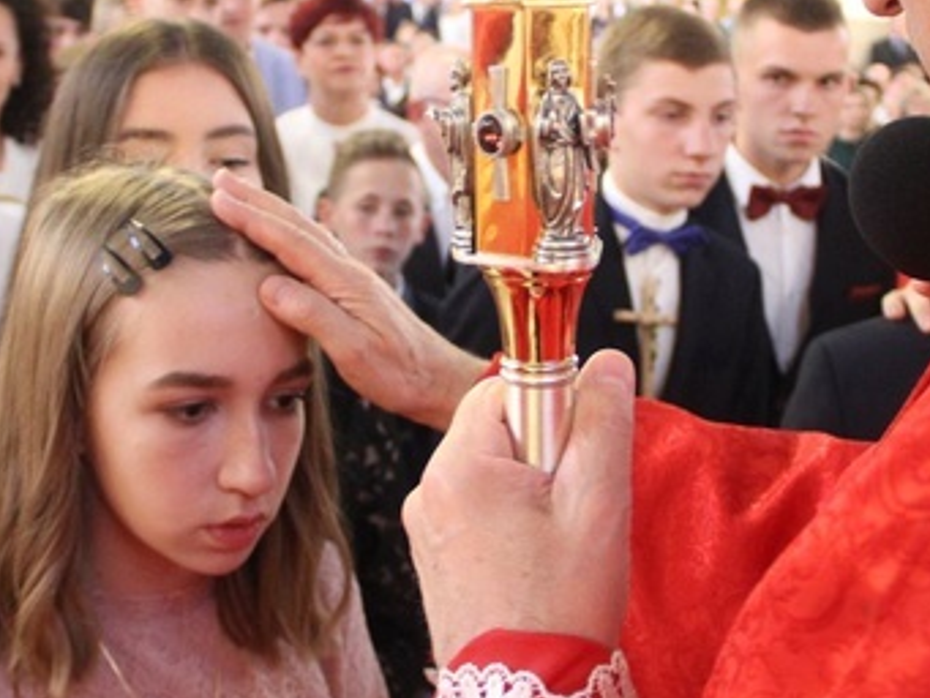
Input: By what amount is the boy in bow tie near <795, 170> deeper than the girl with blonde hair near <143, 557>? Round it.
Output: 5 feet
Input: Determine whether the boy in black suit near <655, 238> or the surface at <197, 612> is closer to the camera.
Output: The surface at <197, 612>
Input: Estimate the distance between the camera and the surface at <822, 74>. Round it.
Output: 13 feet
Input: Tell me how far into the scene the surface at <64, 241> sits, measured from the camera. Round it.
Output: 7 feet
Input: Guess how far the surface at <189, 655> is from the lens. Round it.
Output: 7 feet
